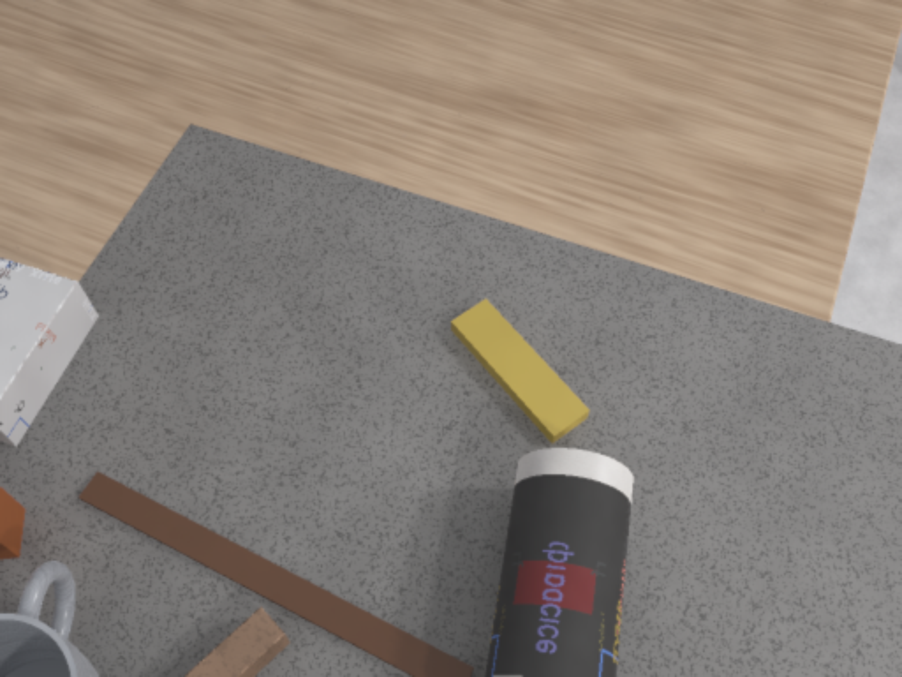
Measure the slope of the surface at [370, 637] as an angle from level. 0°
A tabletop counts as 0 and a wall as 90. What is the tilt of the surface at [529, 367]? 0°
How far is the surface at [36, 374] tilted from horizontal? 90°
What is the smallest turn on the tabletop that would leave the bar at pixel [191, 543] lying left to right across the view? 27°
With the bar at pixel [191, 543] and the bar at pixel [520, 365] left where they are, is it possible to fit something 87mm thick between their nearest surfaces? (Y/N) Y
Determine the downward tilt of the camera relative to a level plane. 60°
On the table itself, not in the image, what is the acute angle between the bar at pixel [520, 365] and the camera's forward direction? 38°
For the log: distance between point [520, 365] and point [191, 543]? 218mm
